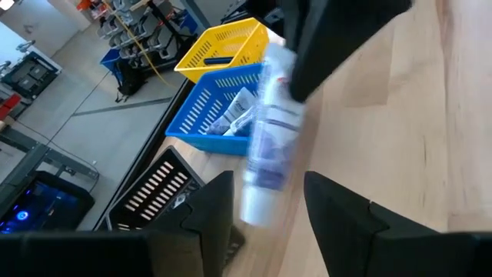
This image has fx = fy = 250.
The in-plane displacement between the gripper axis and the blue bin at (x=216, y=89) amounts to 2.3 inches left and 0.0 inches up.
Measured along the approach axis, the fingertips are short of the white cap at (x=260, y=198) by 0.9 inches.
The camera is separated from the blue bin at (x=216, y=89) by 14.5 inches.
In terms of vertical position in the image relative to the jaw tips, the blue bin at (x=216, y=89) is further up.
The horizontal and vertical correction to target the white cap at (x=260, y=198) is 0.1 inches left and 0.9 inches down.
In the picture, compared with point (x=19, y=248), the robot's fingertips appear higher.
